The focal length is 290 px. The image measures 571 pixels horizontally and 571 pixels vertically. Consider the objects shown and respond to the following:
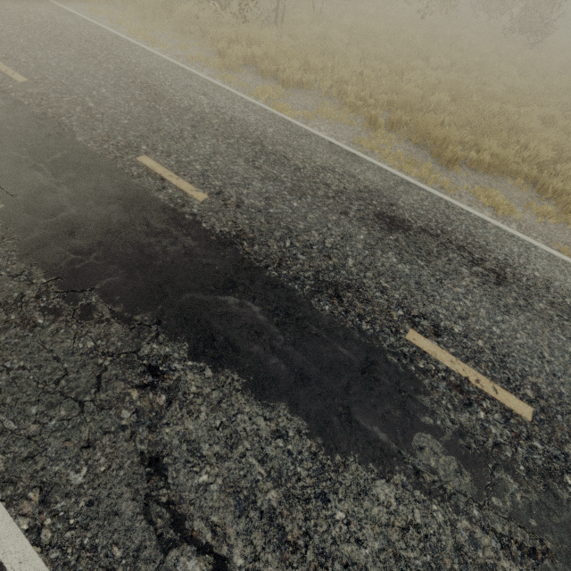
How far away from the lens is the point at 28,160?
4.37 metres

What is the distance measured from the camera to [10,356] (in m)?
2.77

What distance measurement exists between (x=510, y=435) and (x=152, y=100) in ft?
26.8

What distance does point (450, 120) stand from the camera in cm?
820

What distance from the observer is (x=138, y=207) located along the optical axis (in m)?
4.12

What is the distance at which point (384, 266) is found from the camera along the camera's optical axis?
415 centimetres

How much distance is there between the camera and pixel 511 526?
2498mm

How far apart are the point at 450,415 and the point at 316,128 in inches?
258

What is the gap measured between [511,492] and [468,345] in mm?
1483

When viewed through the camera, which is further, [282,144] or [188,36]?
[188,36]

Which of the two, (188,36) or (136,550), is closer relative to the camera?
(136,550)

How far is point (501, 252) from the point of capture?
15.9 ft

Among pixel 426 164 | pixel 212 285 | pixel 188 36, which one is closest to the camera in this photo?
pixel 212 285

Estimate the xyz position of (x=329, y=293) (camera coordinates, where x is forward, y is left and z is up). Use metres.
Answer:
(3.70, -0.57, -0.10)

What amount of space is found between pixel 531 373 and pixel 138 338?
180 inches

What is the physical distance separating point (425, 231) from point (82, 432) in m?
5.25

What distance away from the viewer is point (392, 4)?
1673cm

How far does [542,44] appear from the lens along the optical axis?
55.2ft

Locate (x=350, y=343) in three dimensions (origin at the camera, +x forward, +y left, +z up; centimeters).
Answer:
(332, -75, -67)

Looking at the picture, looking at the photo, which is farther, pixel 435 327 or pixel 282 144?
pixel 282 144

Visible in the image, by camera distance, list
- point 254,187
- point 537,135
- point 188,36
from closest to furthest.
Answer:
point 254,187
point 537,135
point 188,36

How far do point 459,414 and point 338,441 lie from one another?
138cm

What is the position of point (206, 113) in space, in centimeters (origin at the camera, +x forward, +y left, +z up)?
(613, 170, 369)
